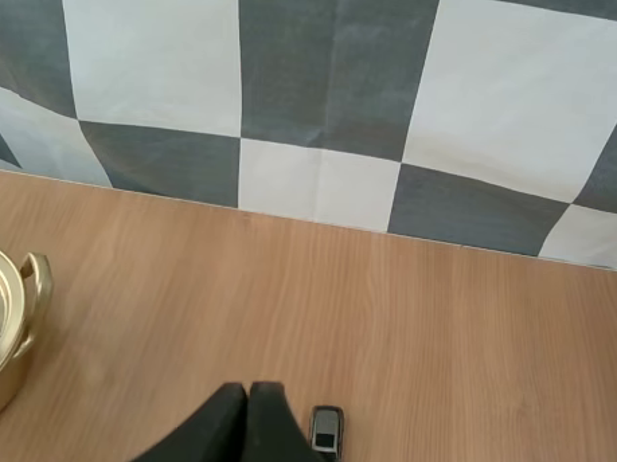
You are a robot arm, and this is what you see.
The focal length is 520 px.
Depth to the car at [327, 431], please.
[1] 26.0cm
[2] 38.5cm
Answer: [2]
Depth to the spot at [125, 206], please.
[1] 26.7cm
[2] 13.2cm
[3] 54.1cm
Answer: [3]
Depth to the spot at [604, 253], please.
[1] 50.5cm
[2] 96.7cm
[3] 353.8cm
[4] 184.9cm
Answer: [1]
